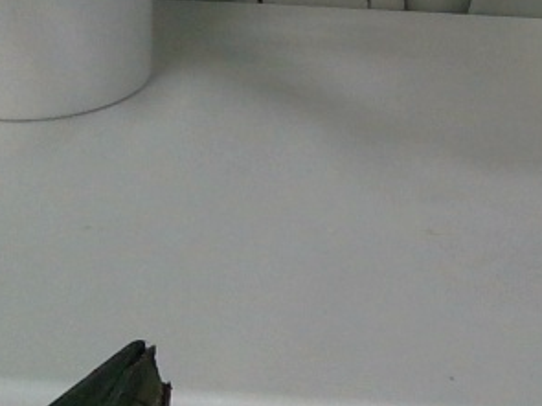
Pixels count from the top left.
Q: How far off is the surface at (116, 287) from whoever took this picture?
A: 0.352 meters.
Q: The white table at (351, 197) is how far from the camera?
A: 0.410 meters.
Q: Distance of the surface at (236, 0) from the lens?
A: 0.715 meters.
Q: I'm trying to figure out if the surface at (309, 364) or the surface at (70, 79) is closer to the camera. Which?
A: The surface at (309, 364).
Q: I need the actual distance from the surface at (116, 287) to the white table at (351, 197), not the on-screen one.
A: 0.136 meters.
